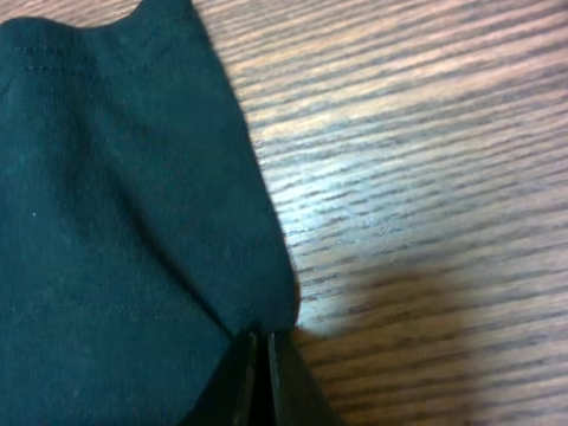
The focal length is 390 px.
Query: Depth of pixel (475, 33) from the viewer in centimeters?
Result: about 10.6 cm
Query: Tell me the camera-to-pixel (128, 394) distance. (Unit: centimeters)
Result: about 10.2 cm
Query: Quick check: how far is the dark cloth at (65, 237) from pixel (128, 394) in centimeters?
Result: about 4.8 cm
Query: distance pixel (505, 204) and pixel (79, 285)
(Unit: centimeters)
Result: about 11.7 cm
